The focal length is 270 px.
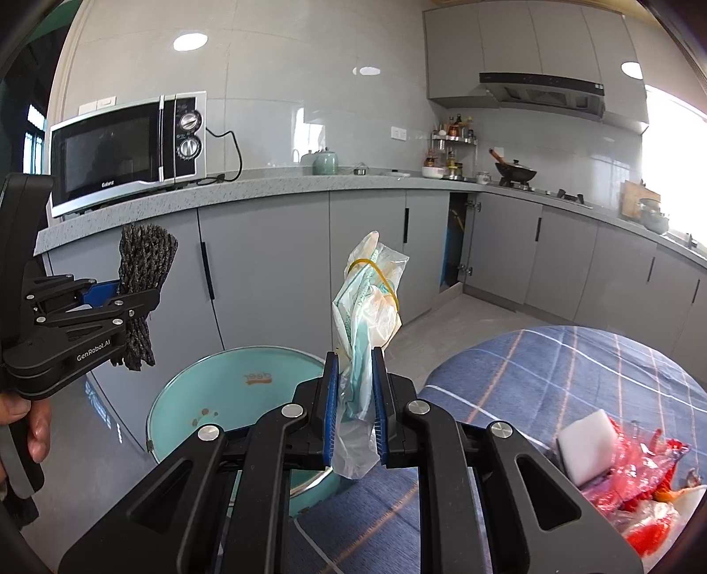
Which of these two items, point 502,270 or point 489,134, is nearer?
point 502,270

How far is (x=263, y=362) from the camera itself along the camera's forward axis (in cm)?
34.2

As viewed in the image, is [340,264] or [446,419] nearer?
[446,419]

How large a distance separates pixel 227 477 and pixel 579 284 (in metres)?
1.825

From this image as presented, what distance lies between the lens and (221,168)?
1.029 m

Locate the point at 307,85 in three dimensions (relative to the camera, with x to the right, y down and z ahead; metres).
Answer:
(-0.221, -1.069, 1.118)

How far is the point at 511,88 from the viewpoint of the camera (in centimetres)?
125.9

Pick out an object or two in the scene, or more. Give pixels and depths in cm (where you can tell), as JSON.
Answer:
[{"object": "yellow rubber band", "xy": [386, 279]}, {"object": "blue checked tablecloth", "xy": [553, 367], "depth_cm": 25.8}]

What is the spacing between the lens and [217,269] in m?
0.620

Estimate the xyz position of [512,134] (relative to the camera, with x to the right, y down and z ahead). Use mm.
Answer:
(1297, -1239, 1629)

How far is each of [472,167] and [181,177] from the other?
2182mm

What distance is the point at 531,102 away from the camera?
54.03 inches

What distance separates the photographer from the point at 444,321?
152.6 cm

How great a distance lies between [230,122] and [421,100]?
1.517 meters

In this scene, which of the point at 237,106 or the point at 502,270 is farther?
the point at 502,270

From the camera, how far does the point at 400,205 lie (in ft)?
3.370

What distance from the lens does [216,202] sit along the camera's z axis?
1.780ft

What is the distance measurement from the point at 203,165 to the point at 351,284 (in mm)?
687
